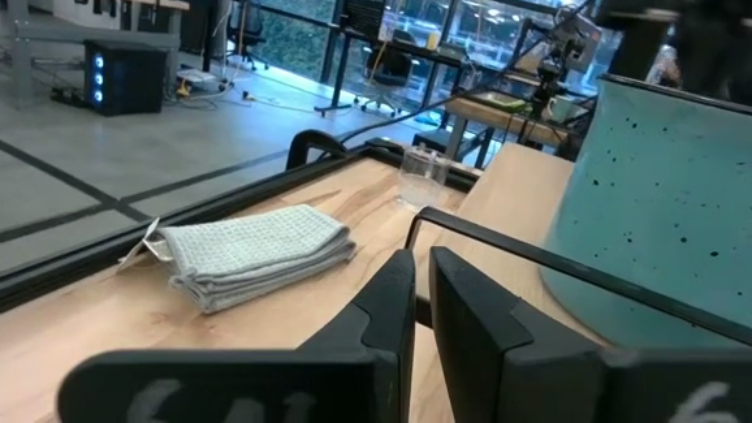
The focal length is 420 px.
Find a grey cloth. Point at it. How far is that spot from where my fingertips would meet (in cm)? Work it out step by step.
Where the fingertips would meet: at (419, 266), depth ~ 11.0 cm
Grey cloth: at (250, 254), depth ~ 38.6 cm
Forward = object depth - fingertip depth = 38.6 - 11.0 = 27.6 cm
Right of the fingertips ~ -12.9 cm
Down from the fingertips ~ 3.7 cm
Distance = sqrt(forward**2 + right**2 + down**2) = sqrt(27.6**2 + (-12.9)**2 + 3.7**2) = 30.7 cm
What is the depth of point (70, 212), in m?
1.882
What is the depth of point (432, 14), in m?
4.255
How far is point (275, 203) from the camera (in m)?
0.544
